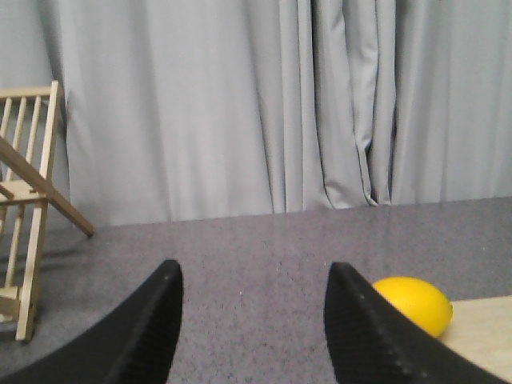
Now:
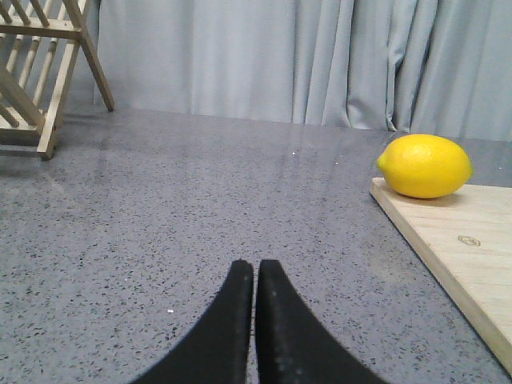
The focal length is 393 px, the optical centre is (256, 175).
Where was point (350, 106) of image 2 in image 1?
[328, 188]
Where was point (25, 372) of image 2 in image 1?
out of view
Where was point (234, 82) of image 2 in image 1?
[210, 185]
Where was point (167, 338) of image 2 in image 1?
out of view
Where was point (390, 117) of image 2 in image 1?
[369, 194]
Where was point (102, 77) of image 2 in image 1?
[77, 215]
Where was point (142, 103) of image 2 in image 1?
[121, 220]
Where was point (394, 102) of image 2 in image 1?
[369, 180]
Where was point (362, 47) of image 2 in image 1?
[328, 135]
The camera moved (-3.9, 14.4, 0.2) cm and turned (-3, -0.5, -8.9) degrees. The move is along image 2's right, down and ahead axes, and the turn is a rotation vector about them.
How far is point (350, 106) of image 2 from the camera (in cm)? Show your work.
Match in image 1: (328, 188)
Lens distortion: small
Corrected for the turn = (328, 188) rotated by (3, 0.5, 8.9) degrees = (330, 179)
Shift in y = 179 − 106 = 73 px
Pixels from centre = 179 − 175 = 4 px
Depth = (focal length × move down − pixels from centre × move ahead) ÷ shift = (393 × 14.4 − 4 × 0.2) ÷ 73 = (5659.2 − 0.8) ÷ 73 = 5658.4 ÷ 73 = 77.5 cm
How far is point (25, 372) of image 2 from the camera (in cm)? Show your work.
Match in image 1: out of view, so can't triangulate
Depth by eye ≈ 19.6 cm
